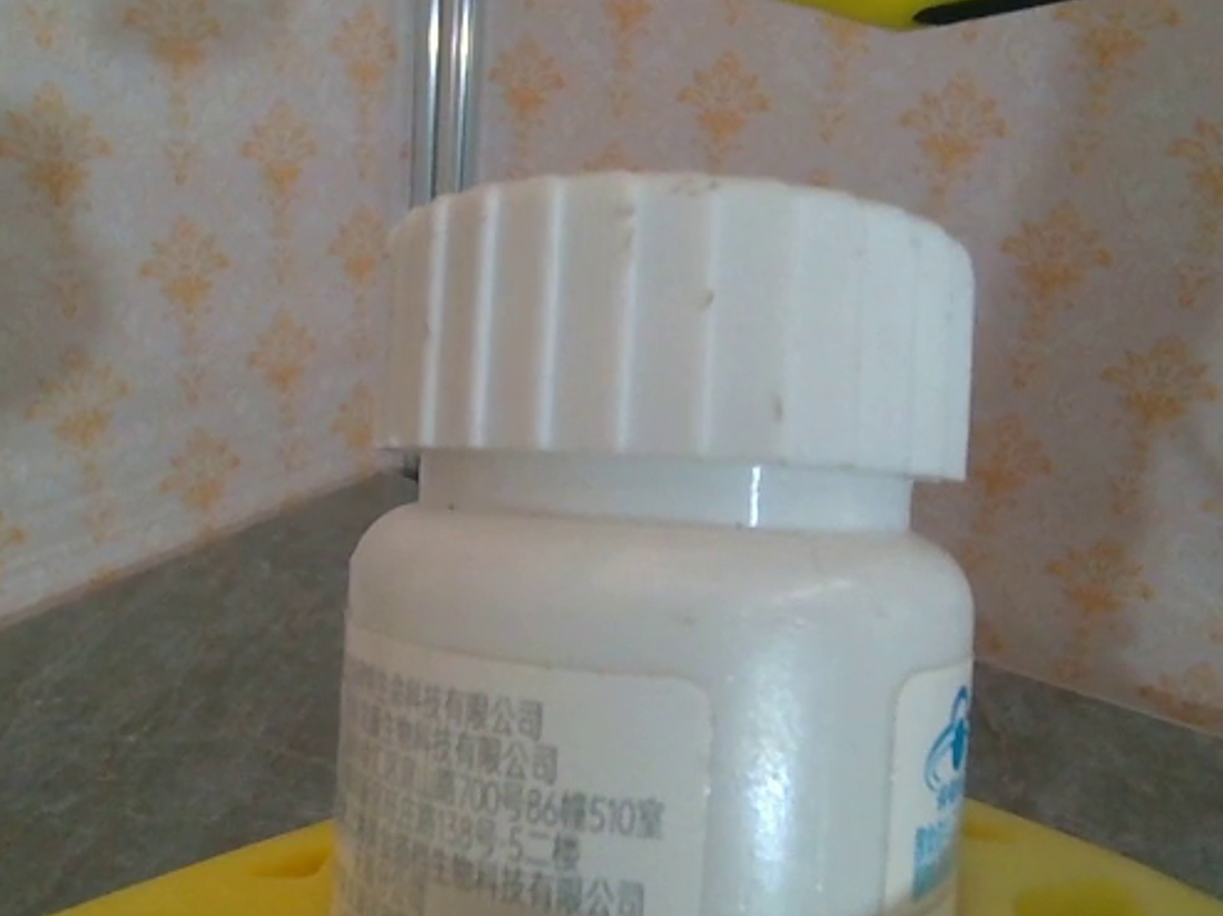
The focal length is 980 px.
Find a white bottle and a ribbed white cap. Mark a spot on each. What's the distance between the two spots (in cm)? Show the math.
White bottle: at (662, 644), depth ≈ 5.1 cm
Ribbed white cap: at (662, 315), depth ≈ 5.2 cm
Difference in the image plane ≈ 1.7 cm
Depth difference = 5.2 - 5.1 = 0.1 cm
Distance = √(difference in the image plane² + depth difference²) = √(1.7² + 0.1²) = 1.7 cm
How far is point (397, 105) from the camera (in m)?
0.661
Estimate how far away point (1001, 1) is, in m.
0.124
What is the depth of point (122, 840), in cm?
35.6
